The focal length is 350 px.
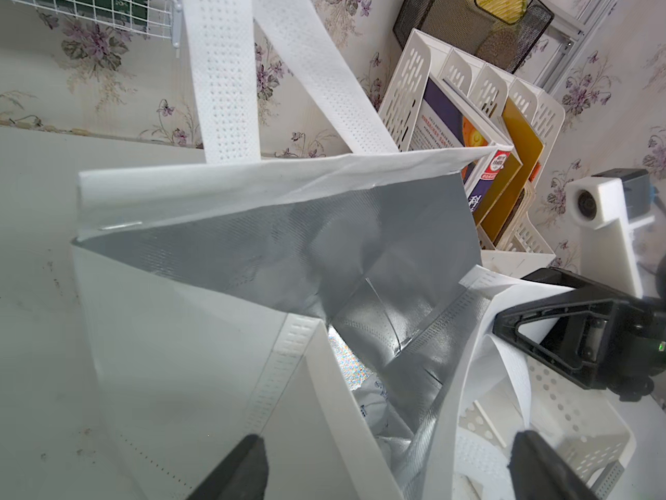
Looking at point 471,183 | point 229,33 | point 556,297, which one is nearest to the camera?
point 229,33

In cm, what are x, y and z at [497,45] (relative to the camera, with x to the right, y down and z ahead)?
(30.0, -34.9, 59.4)

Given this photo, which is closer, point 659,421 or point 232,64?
point 232,64

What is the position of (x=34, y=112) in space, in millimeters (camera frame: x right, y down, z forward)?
(-395, -175, 549)

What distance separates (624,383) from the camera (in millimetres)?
209

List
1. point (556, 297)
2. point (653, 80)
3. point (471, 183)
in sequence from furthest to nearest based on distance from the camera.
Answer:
point (653, 80) → point (471, 183) → point (556, 297)

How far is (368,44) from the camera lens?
2.067ft

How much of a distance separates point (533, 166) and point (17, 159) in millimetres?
655

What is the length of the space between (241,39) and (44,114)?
57.5 cm

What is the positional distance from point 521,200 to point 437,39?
274mm

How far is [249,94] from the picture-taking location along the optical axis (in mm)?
121

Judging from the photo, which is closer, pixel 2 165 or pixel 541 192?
pixel 2 165

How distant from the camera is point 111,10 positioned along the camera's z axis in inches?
13.58

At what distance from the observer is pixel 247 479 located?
87 millimetres

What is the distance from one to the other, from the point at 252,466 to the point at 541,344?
0.216 meters

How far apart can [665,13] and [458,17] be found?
0.483m

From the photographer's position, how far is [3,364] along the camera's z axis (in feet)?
1.129

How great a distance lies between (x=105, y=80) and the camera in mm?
550

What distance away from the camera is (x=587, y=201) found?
222 millimetres

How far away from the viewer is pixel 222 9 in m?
0.116

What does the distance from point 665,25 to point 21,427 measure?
3.630 feet

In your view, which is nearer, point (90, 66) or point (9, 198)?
point (9, 198)

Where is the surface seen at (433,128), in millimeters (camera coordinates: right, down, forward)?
(145, -163, 482)
